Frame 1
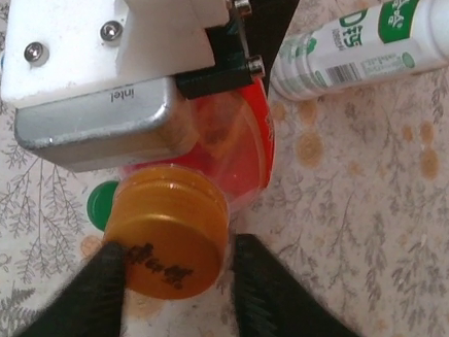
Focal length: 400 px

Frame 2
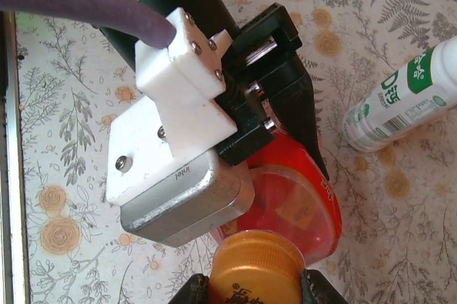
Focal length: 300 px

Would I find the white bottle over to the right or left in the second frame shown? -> right
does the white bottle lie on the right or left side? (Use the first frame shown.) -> right
